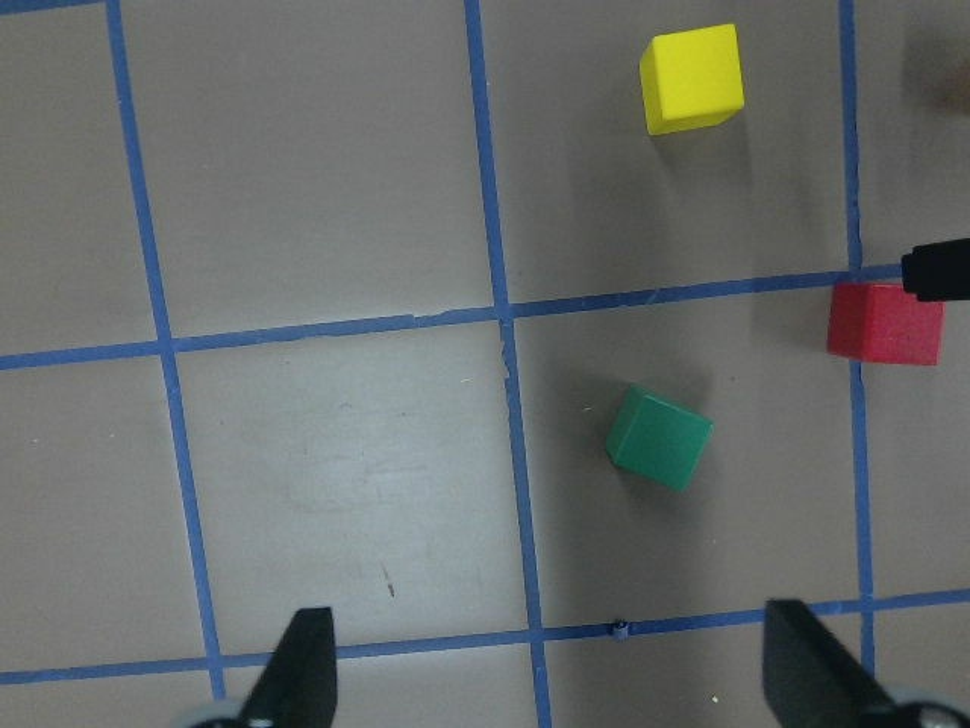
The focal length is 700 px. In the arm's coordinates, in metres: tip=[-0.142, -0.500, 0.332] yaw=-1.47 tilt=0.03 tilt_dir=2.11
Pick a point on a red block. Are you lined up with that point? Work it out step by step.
Red block: pixel (881, 325)
Where the gripper would land: (519, 391)
Offset right in the image: about 0.224 m
Offset up in the image: about 0.048 m
Image right, in the arm's axes = (cos(yaw), sin(yaw)) = (cos(-1.47), sin(-1.47)) = (0.101, -0.995)
Image up, in the arm's axes = (-sin(yaw), cos(yaw)) = (0.995, 0.101)
Move = offset right * image right + offset up * image up = 0.224 * (0.101, -0.995) + 0.048 * (0.995, 0.101) = (0.070, -0.218) m
Target = tip + move = (-0.142, -0.500) + (0.070, -0.218) = (-0.072, -0.718) m
Length of the move = sqrt(0.070^2 + (-0.218)^2) = 0.229 m
Lined up (within 0.02 m)? 0.229 >= 0.02, so no
